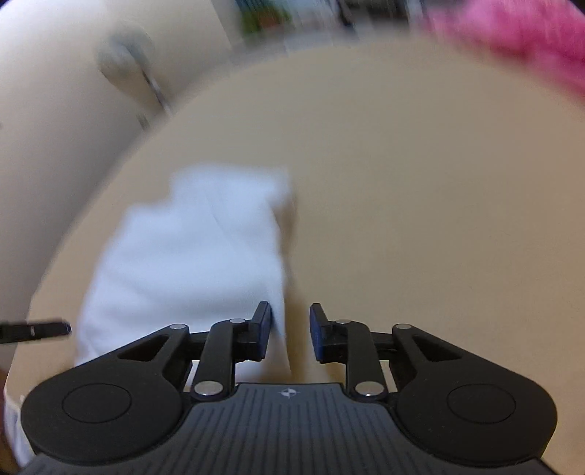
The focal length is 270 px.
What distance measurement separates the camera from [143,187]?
1.745ft

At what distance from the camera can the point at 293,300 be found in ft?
0.795

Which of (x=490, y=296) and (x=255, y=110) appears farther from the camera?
(x=255, y=110)

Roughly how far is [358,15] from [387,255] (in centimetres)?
183.9

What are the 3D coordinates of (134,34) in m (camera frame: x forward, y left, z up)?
(1.136, 1.020, 1.346)

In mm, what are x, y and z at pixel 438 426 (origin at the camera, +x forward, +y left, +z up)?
(42, -31, -38)

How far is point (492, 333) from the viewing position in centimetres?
16.6

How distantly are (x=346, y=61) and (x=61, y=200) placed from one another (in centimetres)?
158.7

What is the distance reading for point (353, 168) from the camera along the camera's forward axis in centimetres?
34.6

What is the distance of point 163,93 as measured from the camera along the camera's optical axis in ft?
5.529

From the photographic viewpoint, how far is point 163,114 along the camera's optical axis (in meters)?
1.810

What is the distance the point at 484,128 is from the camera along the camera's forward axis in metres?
0.330

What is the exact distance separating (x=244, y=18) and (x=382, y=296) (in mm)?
2262

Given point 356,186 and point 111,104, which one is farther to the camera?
point 111,104

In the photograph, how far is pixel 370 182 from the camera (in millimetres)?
318

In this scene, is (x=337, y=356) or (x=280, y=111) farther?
(x=280, y=111)

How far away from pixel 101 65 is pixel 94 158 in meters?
0.679

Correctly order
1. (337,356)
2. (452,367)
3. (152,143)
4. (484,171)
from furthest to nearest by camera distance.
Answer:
(152,143) > (484,171) > (337,356) > (452,367)

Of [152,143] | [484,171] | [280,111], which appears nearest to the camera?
[484,171]

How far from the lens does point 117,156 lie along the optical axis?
1526 mm

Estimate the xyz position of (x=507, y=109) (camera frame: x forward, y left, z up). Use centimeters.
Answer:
(35.0, -40.7, 25.6)

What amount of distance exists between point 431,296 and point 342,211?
14.0 cm

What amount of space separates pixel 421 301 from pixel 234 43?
2.086m
